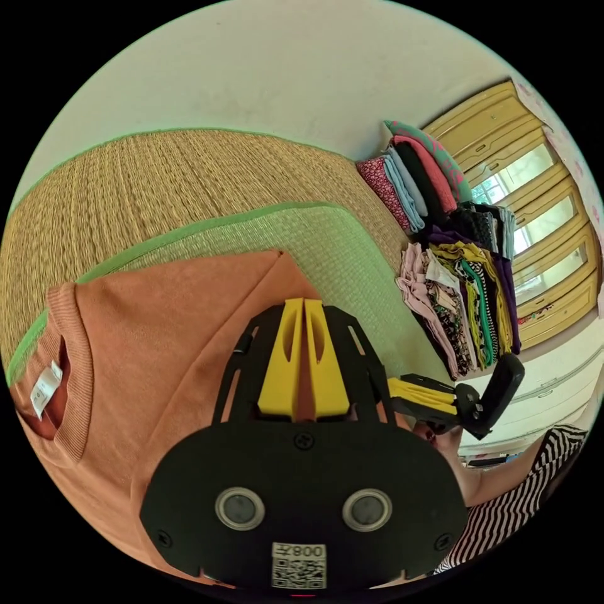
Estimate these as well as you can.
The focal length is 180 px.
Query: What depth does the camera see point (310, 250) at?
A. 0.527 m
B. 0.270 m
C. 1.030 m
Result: B
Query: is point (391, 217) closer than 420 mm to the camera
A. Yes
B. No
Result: B
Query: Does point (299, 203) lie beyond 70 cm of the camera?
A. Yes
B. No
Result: B
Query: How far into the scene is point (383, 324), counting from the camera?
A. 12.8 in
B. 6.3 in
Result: A
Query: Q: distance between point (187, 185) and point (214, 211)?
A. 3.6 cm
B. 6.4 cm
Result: B
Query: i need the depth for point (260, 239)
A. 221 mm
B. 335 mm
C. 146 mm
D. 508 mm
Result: A
